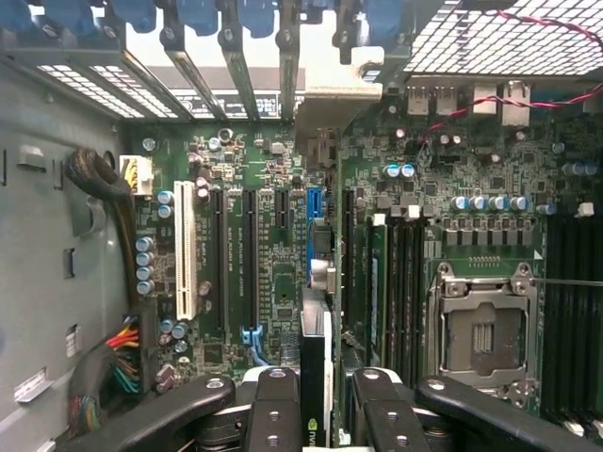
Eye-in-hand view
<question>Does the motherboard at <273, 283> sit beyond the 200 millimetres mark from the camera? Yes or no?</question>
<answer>yes</answer>
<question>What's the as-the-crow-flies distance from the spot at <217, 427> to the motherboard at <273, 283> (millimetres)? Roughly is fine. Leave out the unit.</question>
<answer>152</answer>
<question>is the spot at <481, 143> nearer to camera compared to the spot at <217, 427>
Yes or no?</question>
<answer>no</answer>
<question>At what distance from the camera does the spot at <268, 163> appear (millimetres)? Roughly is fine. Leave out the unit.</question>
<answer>240</answer>
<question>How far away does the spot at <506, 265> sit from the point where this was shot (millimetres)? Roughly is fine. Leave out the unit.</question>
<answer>250</answer>
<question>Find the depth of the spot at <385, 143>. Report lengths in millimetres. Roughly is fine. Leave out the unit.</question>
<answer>242</answer>
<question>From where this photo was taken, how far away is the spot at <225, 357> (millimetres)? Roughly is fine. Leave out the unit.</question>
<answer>245</answer>
